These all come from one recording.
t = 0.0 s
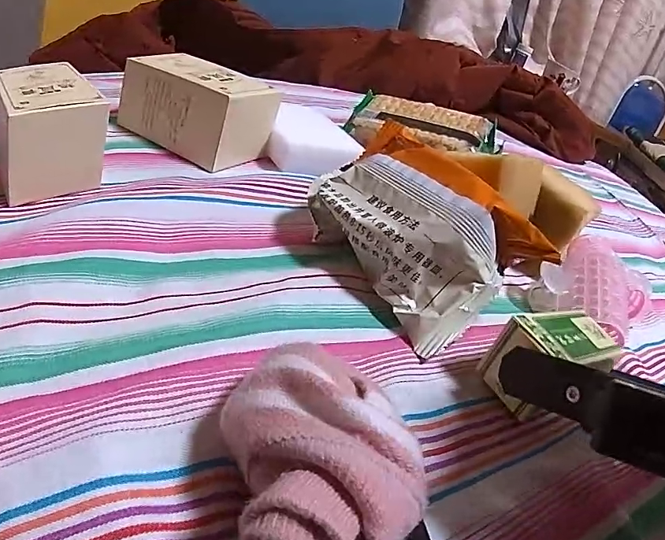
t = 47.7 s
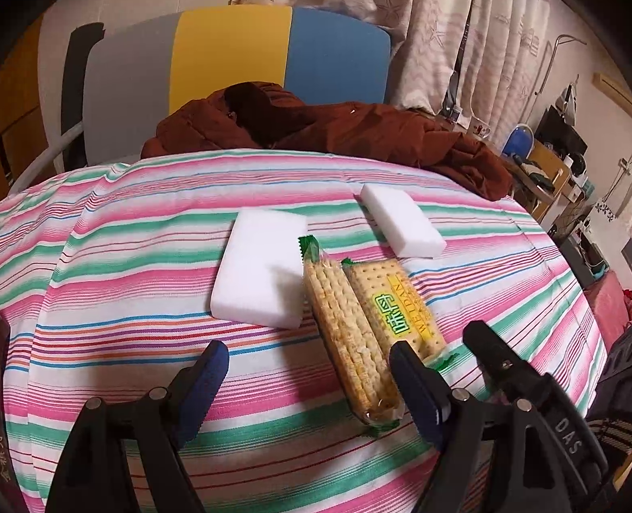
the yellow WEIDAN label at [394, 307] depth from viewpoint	16.6 centimetres
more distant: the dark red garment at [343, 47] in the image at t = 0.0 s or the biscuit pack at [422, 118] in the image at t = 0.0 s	the dark red garment
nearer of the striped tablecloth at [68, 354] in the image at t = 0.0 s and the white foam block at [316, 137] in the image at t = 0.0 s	the striped tablecloth
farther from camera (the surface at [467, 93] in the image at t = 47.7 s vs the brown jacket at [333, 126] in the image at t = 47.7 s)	the surface at [467, 93] in the image at t = 47.7 s
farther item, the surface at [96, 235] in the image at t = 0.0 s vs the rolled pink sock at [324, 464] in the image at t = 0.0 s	the surface at [96, 235] in the image at t = 0.0 s
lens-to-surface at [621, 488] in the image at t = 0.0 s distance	16.2 centimetres
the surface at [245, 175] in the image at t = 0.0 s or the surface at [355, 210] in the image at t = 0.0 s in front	the surface at [355, 210] in the image at t = 0.0 s
